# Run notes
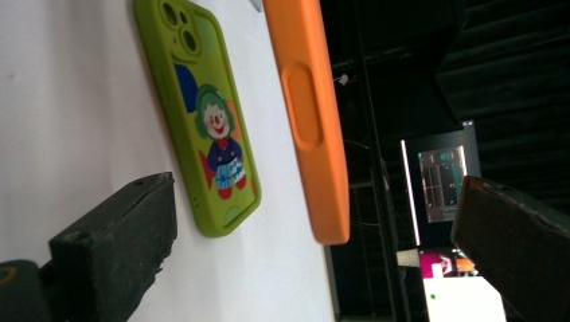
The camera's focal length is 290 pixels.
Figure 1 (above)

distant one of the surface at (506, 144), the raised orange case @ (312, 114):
the surface at (506, 144)
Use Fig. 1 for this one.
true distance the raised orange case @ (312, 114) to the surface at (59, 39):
11 cm
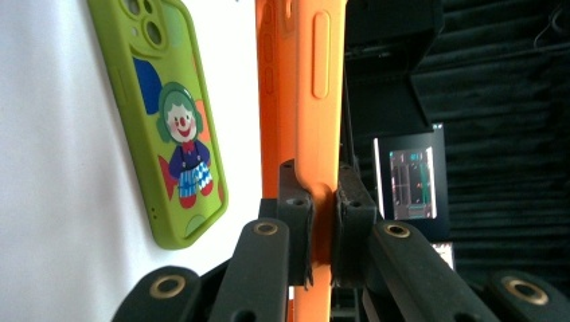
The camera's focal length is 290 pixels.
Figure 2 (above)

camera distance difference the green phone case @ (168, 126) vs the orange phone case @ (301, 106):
9 cm
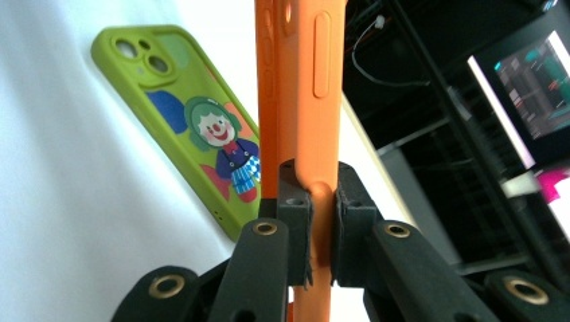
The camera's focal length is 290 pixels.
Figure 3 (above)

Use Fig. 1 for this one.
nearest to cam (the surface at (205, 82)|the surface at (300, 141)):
the surface at (300, 141)
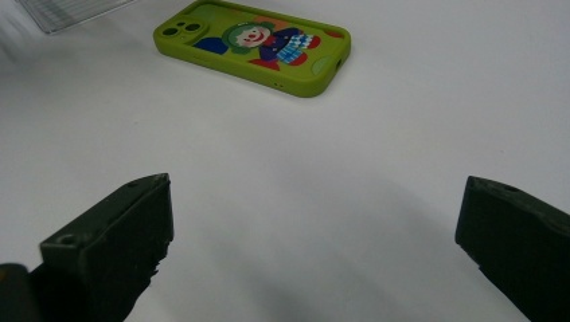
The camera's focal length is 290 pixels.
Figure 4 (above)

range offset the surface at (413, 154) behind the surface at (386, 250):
3 cm
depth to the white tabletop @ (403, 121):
18 cm
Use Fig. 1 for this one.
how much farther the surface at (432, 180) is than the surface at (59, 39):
127 cm
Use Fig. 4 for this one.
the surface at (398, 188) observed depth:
16 cm
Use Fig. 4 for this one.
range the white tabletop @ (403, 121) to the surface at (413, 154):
3 cm
